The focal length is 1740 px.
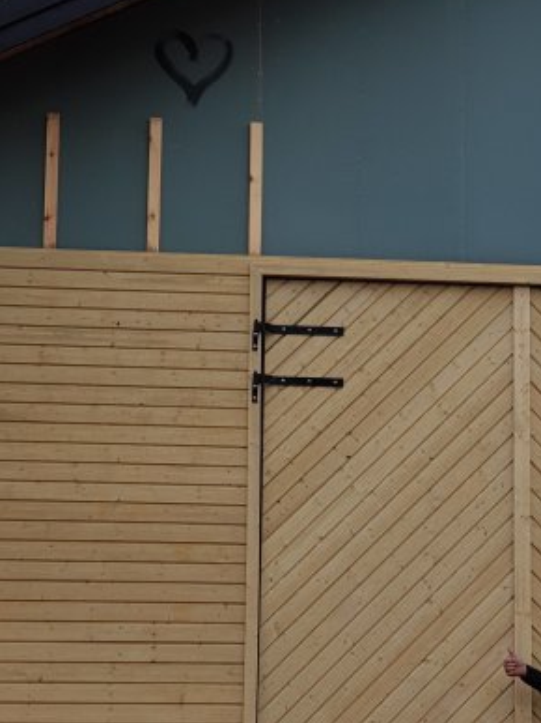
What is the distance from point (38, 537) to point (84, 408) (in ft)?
2.35

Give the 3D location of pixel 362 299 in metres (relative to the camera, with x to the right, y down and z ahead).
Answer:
(0.51, -0.34, 9.53)

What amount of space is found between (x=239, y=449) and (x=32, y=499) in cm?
111

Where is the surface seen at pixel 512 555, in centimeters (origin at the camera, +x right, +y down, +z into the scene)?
(130, 105, 934)

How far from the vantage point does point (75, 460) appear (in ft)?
30.1

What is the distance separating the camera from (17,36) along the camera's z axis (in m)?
8.88

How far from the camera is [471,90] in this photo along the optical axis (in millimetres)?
9707

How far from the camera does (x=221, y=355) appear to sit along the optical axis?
9.35m

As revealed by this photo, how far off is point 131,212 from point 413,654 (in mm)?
2815

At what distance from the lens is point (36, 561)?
29.8 feet

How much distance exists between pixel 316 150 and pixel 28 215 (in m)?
1.60

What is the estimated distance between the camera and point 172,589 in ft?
29.9

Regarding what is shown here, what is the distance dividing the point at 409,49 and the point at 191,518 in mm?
2877

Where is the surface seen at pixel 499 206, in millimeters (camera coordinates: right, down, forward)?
(1267, -859, 9615)

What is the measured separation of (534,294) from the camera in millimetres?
9584

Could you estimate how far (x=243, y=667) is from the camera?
29.8 ft

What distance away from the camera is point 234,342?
9.37 meters

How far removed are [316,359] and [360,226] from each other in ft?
2.56
